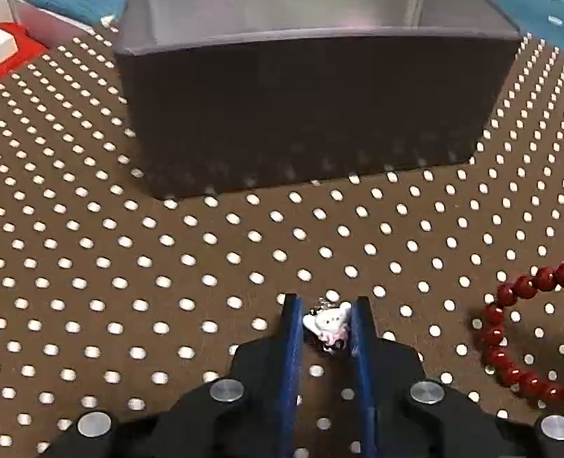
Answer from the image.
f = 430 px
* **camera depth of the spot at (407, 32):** 12.1 centimeters.
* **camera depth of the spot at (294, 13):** 20.1 centimeters.
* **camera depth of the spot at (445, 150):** 17.1 centimeters.
